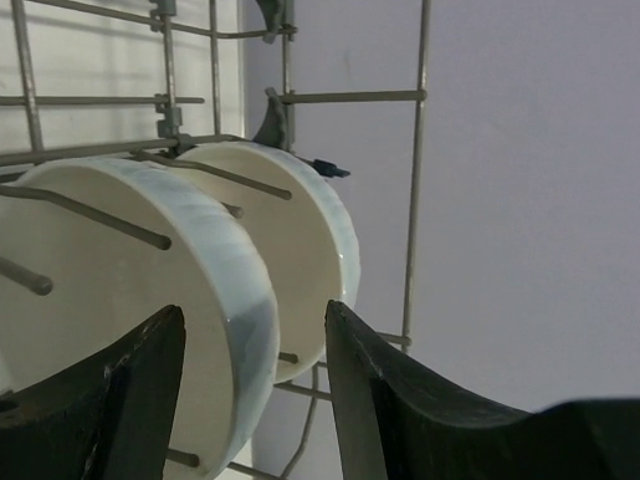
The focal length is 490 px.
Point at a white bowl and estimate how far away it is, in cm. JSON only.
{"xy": [111, 276], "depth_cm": 17.5}
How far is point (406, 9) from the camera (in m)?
0.387
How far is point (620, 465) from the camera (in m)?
0.031
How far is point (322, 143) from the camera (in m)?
0.437
